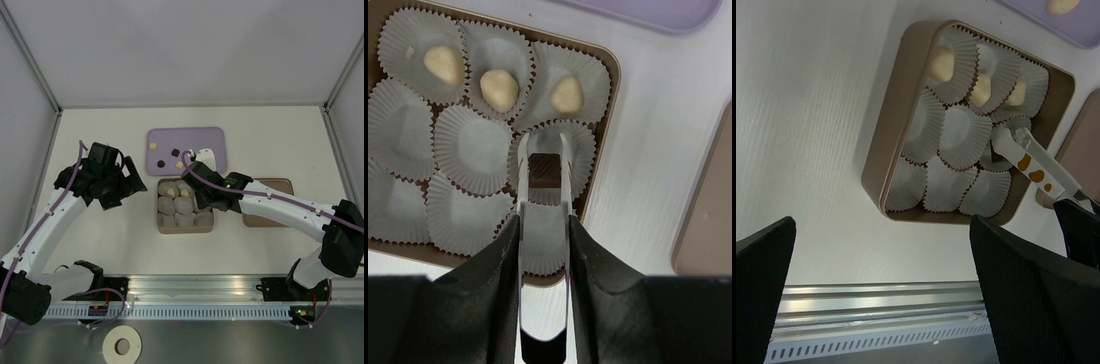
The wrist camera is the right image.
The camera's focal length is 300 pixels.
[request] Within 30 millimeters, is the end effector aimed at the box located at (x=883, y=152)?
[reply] Nope
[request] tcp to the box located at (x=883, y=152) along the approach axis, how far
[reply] 12.4 centimeters
